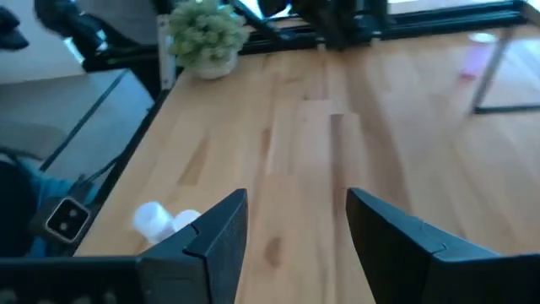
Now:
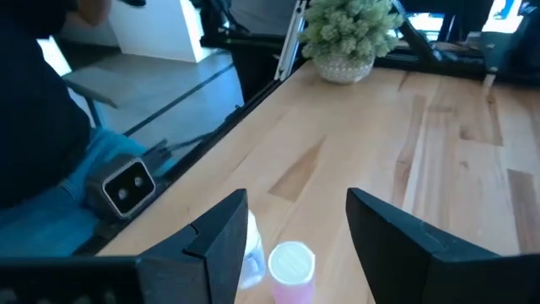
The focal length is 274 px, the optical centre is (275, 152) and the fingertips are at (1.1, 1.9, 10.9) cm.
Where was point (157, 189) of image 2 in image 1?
[91, 213]
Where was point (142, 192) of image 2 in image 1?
[79, 220]
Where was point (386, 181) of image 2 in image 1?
[255, 149]
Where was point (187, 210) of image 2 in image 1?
[124, 218]
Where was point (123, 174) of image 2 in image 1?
[58, 211]
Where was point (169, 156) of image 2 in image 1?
[91, 185]
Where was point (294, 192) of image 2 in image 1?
[195, 178]
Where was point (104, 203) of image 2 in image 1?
[51, 236]
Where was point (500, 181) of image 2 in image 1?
[326, 126]
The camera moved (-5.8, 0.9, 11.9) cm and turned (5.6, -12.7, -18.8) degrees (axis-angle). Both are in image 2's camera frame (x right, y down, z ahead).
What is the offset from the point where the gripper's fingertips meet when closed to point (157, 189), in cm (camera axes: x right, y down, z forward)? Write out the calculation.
Same point in image 1: (91, 213)
Lens distortion: small
Without the rotation = (91, 213) rotated by (-5.6, 12.7, 18.8) degrees = (154, 185)
Disparity in y = 185 − 189 = -4 px, too small to triangulate
Depth by eye ≈ 28.2 cm
Right of the camera ≈ -12.3 cm
Down from the camera ≈ 3.8 cm
Offset = (right, down, depth) − fingertips = (-12.3, 3.8, 28.2) − (1.1, 1.9, 10.9) = (-13.4, 1.9, 17.3) cm
Is that point where the fingertips would close? no
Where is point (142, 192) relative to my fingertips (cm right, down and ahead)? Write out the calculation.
Same point in image 1: (79, 220)
Lens distortion: small
Without the rotation = (79, 220) rotated by (-5.6, 12.7, 18.8) degrees = (143, 187)
Disparity in y = 187 − 192 = -5 px, too small to triangulate
Depth by eye ≈ 26.4 cm
Right of the camera ≈ -13.0 cm
Down from the camera ≈ 3.8 cm
Offset = (right, down, depth) − fingertips = (-13.0, 3.8, 26.4) − (1.1, 1.9, 10.9) = (-14.1, 1.9, 15.5) cm
Is that point where the fingertips would close? no
